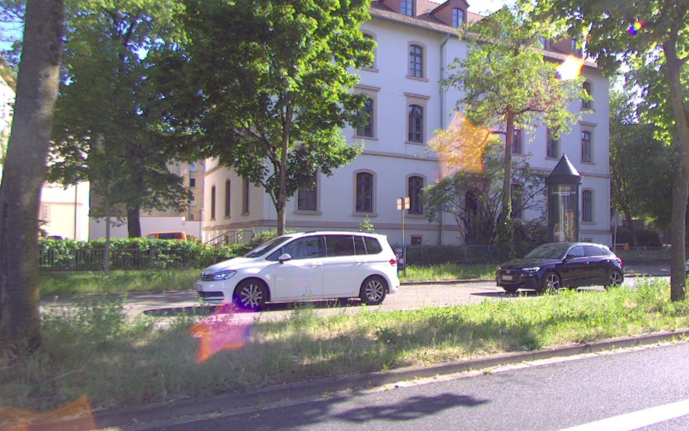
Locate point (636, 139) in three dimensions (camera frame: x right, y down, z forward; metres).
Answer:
(19.00, -4.75, 33.99)

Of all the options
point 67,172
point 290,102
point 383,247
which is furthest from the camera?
point 290,102

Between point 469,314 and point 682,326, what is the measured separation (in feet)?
10.3

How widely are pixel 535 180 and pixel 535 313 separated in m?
23.4

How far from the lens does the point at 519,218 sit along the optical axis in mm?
31027

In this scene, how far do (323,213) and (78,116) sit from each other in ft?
51.2

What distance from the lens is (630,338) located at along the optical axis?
22.9 feet

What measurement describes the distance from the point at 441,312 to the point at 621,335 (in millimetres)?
2428

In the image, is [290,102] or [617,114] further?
[617,114]

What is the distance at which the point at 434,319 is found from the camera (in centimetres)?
758

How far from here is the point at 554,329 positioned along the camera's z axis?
6.89 m

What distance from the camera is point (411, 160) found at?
104 ft

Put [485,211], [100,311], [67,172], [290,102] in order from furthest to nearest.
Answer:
[485,211] → [290,102] → [67,172] → [100,311]

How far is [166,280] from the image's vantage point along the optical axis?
16.3 m

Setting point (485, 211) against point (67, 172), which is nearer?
point (67, 172)

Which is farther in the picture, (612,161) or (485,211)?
(612,161)

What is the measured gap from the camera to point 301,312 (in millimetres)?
7142

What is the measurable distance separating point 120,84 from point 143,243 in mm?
8756

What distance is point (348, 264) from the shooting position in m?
11.6

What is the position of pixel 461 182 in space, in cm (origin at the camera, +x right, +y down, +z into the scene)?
(686, -188, 3106)

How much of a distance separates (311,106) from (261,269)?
42.2 ft

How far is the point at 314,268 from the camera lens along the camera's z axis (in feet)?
37.0

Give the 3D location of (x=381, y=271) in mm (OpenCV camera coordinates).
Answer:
(871, 1230, 12212)
